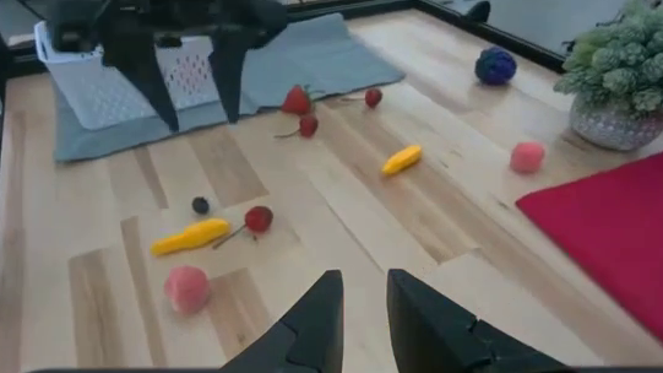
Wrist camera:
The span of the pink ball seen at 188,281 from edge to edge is 3 cm.
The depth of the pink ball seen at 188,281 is 27 cm.
